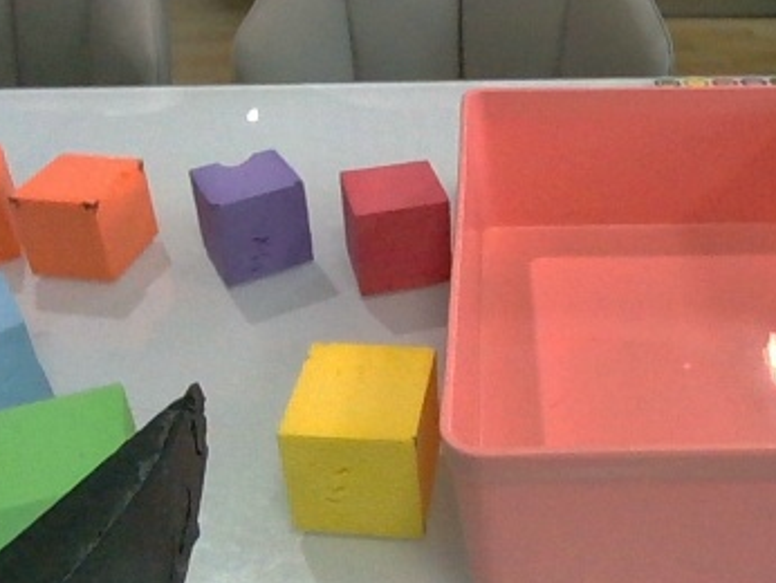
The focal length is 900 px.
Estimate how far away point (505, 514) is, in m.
0.327
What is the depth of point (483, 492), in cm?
32.1
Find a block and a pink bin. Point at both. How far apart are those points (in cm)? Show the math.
Block: pixel (359, 438), depth ≈ 37.2 cm
Pink bin: pixel (723, 315), depth ≈ 54.4 cm
Offset across the image ≈ 20.3 cm
Depth offset = 54.4 - 37.2 = 17.2 cm
Straight-line distance = sqrt(offset across the image^2 + depth offset^2) = sqrt(20.3^2 + 17.2^2) = 26.6 cm
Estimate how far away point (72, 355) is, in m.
0.525
